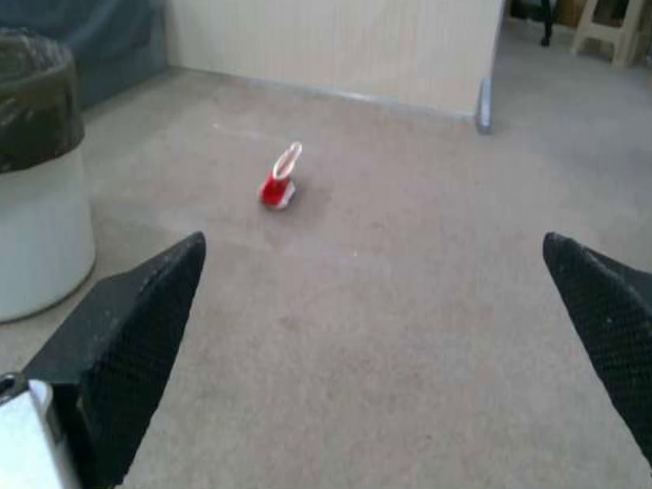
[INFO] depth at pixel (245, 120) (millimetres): 1222
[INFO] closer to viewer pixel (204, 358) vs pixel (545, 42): pixel (204, 358)
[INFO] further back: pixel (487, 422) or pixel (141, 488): pixel (487, 422)
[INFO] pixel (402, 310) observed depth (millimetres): 630
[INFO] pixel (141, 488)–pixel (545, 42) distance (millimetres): 3191
